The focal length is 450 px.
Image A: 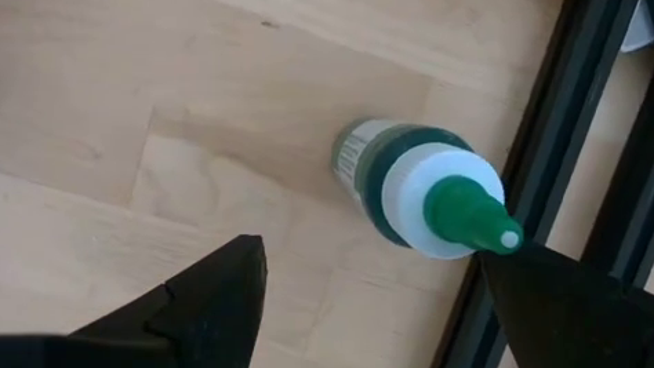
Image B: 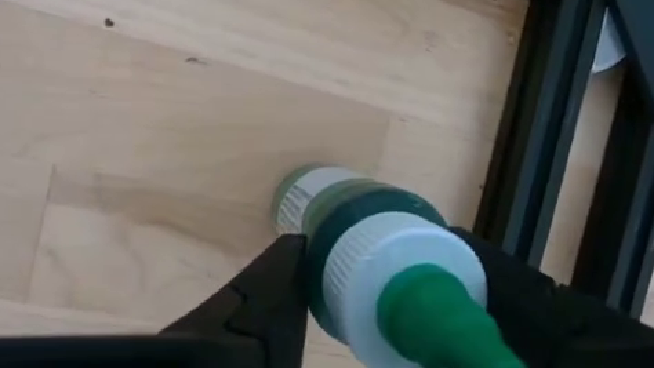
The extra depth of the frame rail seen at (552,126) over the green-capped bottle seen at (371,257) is 9.1 centimetres.
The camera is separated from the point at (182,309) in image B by 16.2 centimetres.
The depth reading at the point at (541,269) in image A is 8.2 centimetres.
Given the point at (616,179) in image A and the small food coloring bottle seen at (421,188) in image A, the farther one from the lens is the point at (616,179) in image A.
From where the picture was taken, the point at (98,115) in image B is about 14.8 centimetres away.
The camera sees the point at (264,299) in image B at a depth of 6.9 centimetres.
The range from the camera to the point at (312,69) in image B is 16.1 centimetres.
